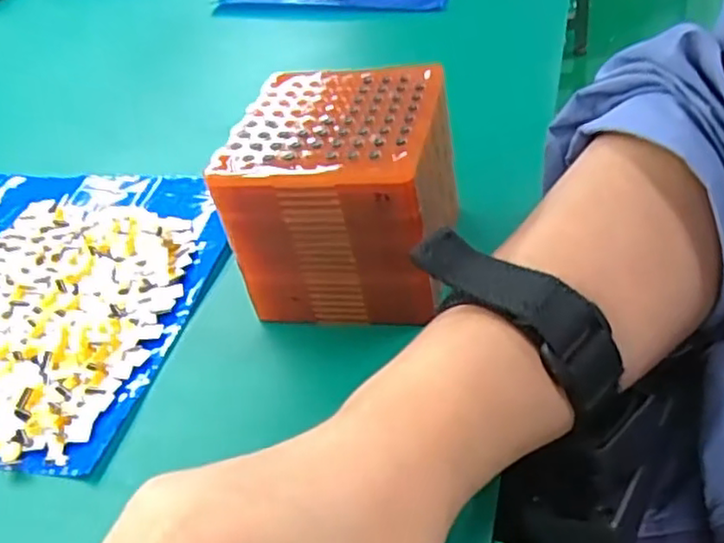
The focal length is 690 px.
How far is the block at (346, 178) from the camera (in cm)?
30.8
